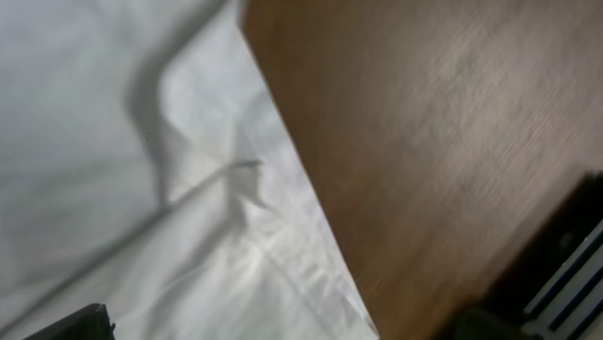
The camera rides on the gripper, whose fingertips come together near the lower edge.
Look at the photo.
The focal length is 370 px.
Input: left or right of the gripper, the white fabric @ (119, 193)?
Output: Left
Input: How far away along the pointing direction is the white fabric from the gripper fingertips?
Output: 9.8 cm
